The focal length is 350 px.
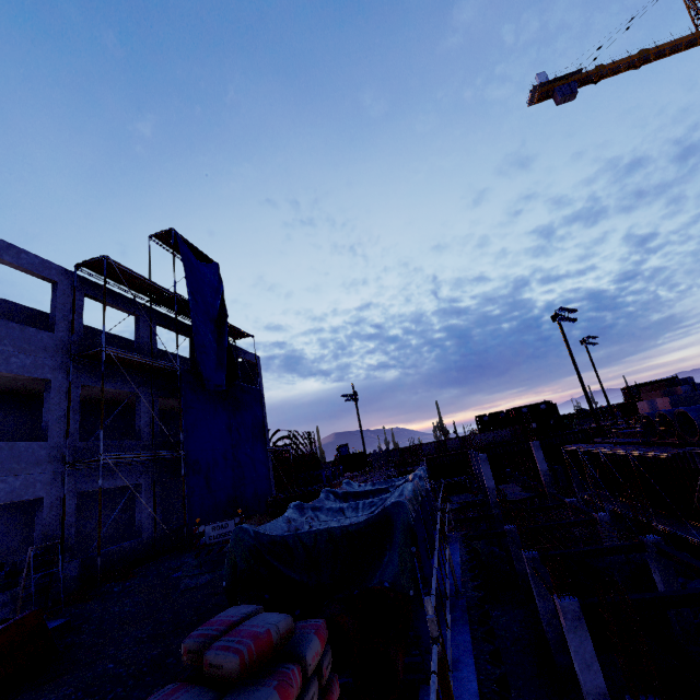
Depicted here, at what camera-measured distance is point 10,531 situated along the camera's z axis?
45.0 ft

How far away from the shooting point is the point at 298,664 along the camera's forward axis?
254 cm

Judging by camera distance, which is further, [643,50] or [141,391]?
[643,50]

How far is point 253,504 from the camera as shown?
65.8 ft

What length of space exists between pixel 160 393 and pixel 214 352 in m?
3.43

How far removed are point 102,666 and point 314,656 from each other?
496 cm

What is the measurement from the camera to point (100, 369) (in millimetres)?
14688

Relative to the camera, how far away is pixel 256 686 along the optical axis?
2.31m

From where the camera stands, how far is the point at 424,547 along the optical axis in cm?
571

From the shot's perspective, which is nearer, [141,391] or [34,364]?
[34,364]

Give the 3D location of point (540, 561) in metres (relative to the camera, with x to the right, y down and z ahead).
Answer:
(8.76, 9.71, 16.06)

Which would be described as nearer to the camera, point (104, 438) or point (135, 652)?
point (135, 652)

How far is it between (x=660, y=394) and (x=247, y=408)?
28.9 m

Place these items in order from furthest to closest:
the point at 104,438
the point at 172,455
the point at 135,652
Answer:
the point at 104,438 > the point at 172,455 > the point at 135,652

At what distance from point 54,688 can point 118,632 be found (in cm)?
186

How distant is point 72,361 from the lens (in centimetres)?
1346

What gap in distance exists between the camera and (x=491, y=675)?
3.80 meters

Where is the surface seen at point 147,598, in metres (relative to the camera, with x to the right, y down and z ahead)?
(-5.03, 6.17, 8.67)

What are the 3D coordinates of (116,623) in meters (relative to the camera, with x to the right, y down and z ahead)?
(-5.01, 5.88, 7.51)

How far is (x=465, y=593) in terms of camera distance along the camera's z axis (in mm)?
5867

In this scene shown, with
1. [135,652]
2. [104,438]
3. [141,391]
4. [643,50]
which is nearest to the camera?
[135,652]

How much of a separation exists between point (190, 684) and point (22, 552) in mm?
17410

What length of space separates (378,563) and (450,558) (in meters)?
2.53
